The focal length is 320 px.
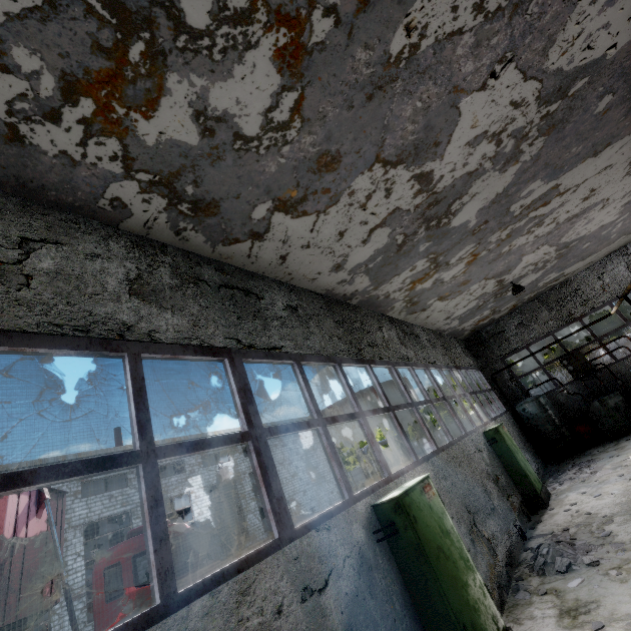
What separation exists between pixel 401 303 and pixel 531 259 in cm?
548

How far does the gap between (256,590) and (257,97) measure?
5.12 m

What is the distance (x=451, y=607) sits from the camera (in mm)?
4004

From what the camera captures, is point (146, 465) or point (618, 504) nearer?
point (146, 465)

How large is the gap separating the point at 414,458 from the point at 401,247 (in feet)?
15.3

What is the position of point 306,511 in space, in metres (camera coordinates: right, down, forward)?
(-0.86, 20.22, 32.93)

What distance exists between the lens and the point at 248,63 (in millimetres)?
3402

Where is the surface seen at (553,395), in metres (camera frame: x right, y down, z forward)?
(11.70, 3.92, 15.68)

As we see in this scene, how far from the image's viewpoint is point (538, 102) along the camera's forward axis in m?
5.42

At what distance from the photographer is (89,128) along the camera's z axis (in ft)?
11.0

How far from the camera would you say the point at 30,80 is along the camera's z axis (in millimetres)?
2885

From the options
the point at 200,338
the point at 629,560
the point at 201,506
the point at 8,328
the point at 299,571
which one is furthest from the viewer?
the point at 201,506

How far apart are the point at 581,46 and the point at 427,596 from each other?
810 cm

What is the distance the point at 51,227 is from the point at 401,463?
5730 cm

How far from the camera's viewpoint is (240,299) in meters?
5.43

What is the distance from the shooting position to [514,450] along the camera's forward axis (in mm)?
10547

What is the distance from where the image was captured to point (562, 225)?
10163mm

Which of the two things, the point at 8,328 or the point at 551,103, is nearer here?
the point at 8,328

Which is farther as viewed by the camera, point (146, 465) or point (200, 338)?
point (200, 338)

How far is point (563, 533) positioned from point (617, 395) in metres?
9.50

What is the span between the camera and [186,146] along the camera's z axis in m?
3.86

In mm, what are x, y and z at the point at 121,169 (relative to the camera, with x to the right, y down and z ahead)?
(-2280, -1713, 3794)

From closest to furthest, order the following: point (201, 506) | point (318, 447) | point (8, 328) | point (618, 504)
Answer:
point (8, 328)
point (618, 504)
point (201, 506)
point (318, 447)
